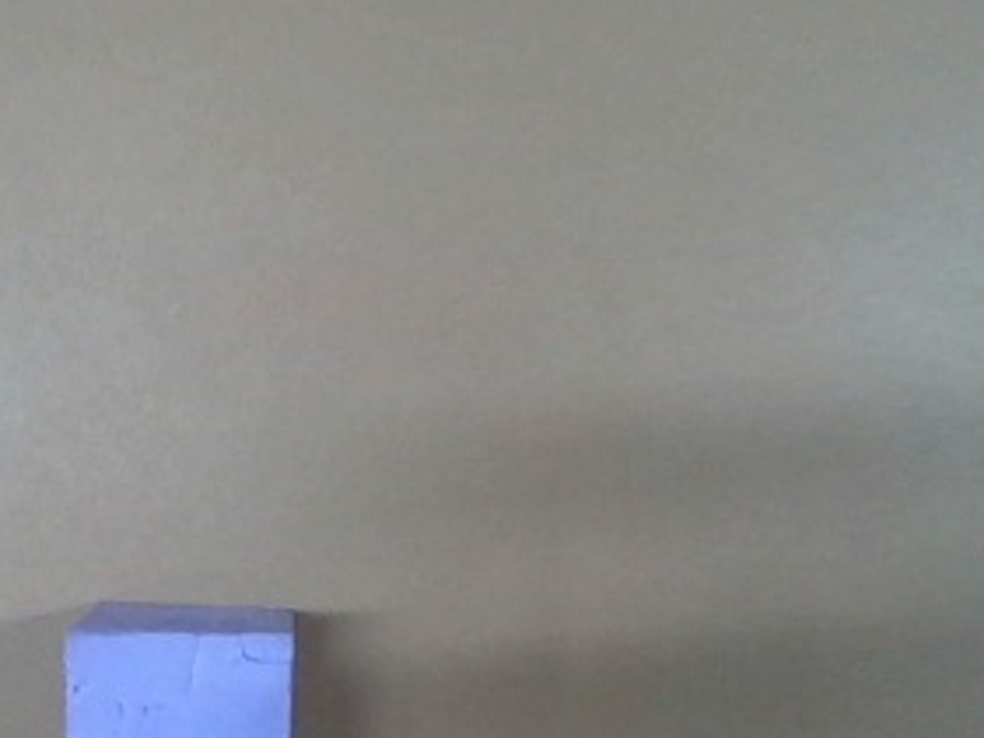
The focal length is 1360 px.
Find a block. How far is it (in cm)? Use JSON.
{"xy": [176, 687], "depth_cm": 37.0}
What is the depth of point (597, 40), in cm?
41.4
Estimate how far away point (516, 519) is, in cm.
42.5
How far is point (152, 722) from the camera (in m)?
0.371
